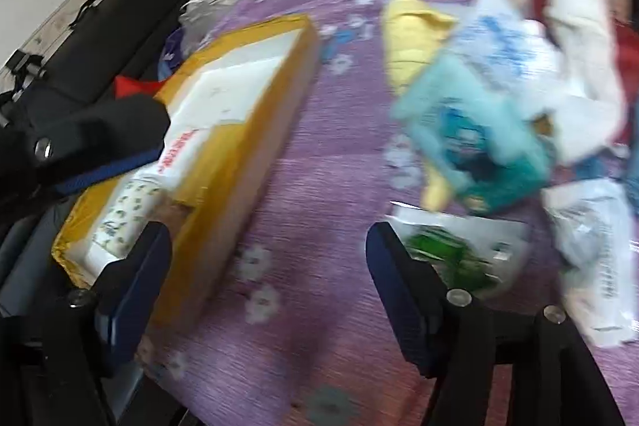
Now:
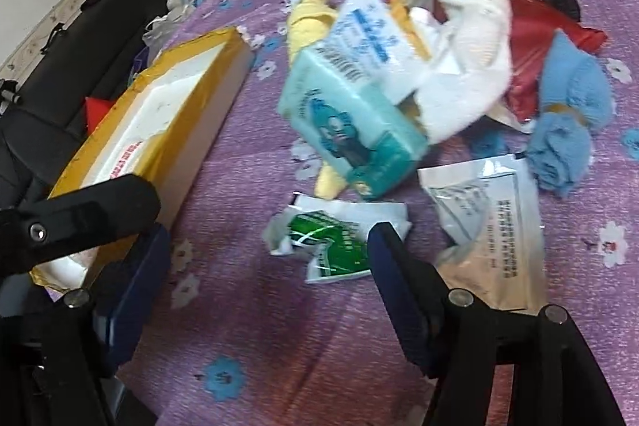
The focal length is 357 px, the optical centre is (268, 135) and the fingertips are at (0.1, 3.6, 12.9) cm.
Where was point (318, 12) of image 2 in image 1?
[419, 10]
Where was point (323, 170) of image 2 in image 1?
[431, 180]
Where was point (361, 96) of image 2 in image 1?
[502, 110]
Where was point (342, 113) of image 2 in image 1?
[478, 126]
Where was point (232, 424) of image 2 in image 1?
out of view
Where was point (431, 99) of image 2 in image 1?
[566, 121]
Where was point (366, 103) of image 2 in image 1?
[506, 119]
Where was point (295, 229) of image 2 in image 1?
[416, 247]
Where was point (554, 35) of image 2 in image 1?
out of view
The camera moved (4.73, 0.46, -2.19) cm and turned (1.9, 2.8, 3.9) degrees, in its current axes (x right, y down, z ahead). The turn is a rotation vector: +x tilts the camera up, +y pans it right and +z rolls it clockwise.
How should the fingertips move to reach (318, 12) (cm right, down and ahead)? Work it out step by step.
Same point in image 1: (419, 10)
Lens distortion: too large to triangulate
Estimated depth ≈ 23.3 cm
Right of the camera ≈ 3.4 cm
Down from the camera ≈ -8.4 cm
Offset = (right, down, depth) − fingertips = (3.4, -8.4, 23.3) − (0.1, 3.6, 12.9) = (3.3, -12.0, 10.4) cm
Between the fingers? no
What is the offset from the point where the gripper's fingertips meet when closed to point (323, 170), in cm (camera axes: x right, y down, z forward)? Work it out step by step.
Same point in image 1: (431, 180)
Lens distortion: too large to triangulate
Estimated depth ≈ 20.3 cm
Right of the camera = (x − centre x) × depth ÷ focal length = (323 − 268) × 20.3 ÷ 357 = 3.1 cm
Down from the camera = (y − centre y) × depth ÷ focal length = (170 − 135) × 20.3 ÷ 357 = 2.0 cm
Offset = (right, down, depth) − fingertips = (3.1, 2.0, 20.3) − (0.1, 3.6, 12.9) = (3.0, -1.6, 7.4) cm
Between the fingers? no
